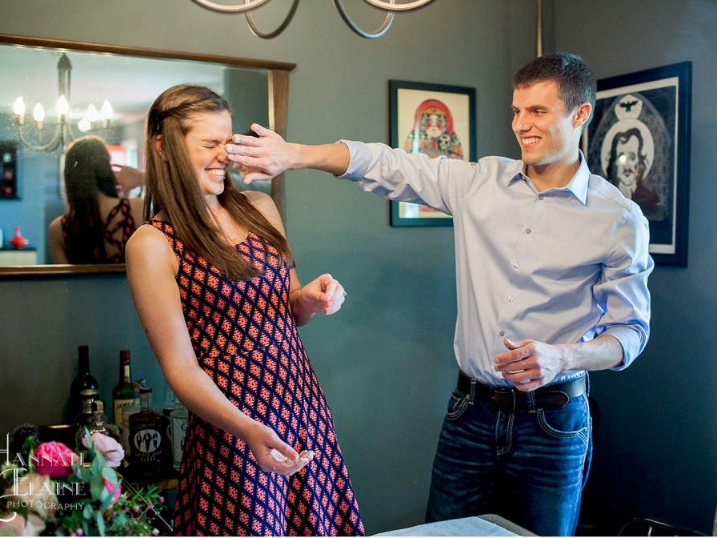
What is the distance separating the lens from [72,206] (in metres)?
2.39

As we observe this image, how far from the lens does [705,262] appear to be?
2681 millimetres

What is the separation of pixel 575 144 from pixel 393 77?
1.18 meters

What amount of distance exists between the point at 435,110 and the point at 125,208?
4.35ft

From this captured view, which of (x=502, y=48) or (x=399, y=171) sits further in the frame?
(x=502, y=48)

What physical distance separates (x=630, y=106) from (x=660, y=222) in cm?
49

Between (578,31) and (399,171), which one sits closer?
(399,171)

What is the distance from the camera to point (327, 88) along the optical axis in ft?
9.26

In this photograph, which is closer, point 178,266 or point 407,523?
point 178,266

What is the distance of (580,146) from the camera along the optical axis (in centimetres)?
318

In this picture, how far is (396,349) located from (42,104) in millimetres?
1598

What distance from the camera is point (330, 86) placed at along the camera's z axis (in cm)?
283

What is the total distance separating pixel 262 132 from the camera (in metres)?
1.76

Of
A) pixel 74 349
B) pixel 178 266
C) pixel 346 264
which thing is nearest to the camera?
pixel 178 266

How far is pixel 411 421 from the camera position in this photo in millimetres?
3072

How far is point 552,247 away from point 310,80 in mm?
1288

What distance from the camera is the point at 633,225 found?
1.90 m

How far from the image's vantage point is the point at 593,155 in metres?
3.10

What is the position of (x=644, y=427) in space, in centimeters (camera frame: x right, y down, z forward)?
(115, 63, 292)

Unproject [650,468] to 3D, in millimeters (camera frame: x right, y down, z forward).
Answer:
(1160, 791, 2890)

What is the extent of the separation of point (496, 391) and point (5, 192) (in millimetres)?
1616

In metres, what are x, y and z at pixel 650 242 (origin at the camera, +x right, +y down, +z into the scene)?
(1.16, -0.11, 2.88)

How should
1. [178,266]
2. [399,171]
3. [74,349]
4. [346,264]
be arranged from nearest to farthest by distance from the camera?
[178,266] < [399,171] < [74,349] < [346,264]
